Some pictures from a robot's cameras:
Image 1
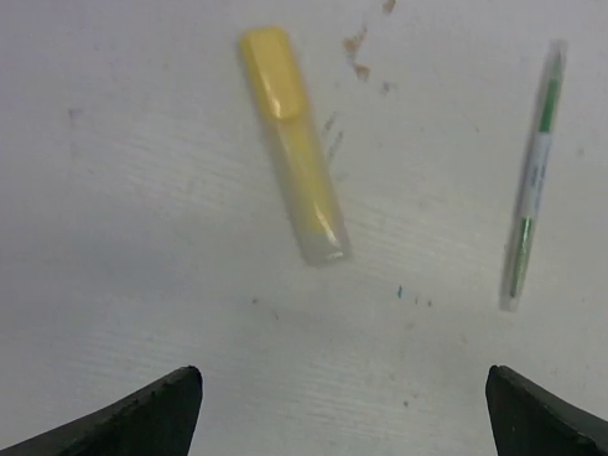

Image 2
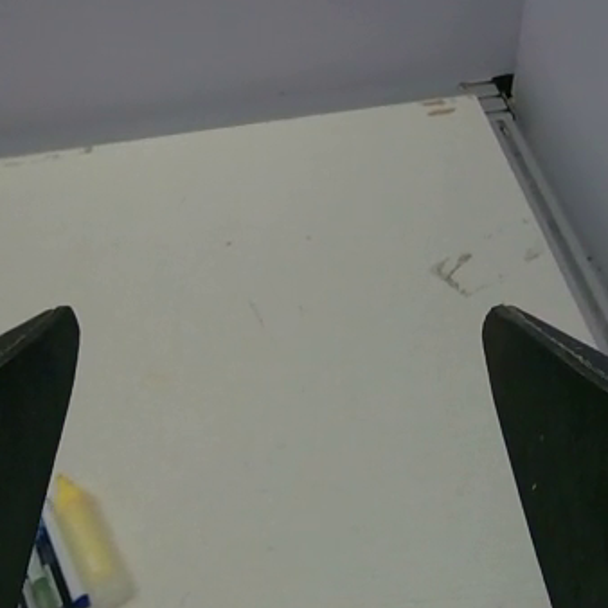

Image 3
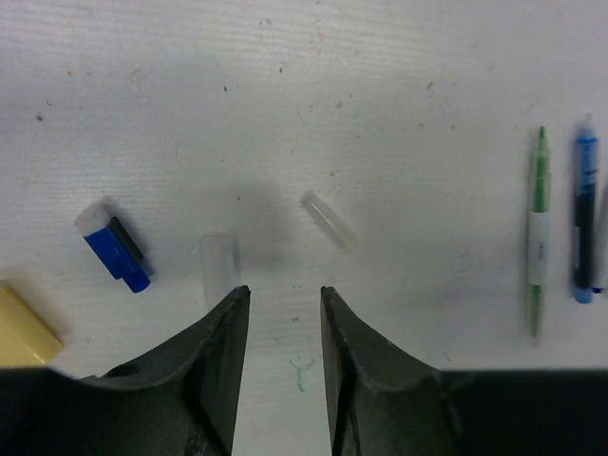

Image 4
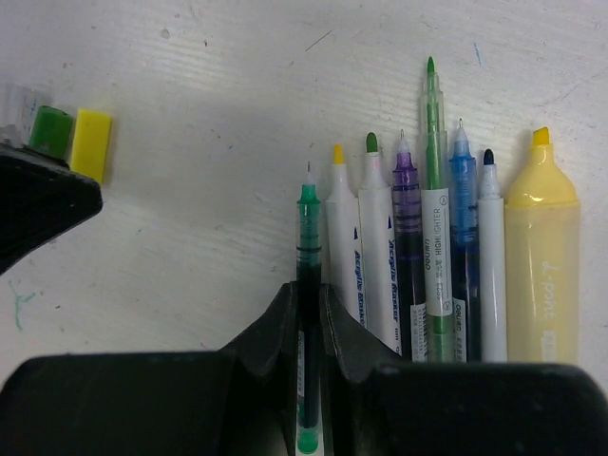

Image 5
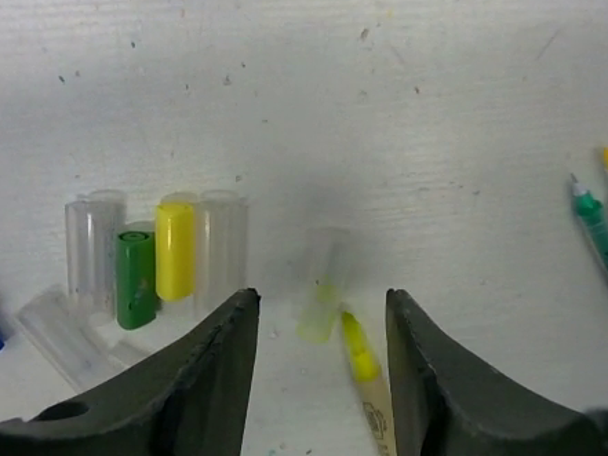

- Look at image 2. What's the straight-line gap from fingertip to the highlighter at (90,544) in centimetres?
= 40.0
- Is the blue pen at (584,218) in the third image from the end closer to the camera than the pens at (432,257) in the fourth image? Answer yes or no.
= No
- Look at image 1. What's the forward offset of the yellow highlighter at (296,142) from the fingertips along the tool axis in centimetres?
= 13.8
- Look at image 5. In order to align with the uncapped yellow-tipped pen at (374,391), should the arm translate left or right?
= right
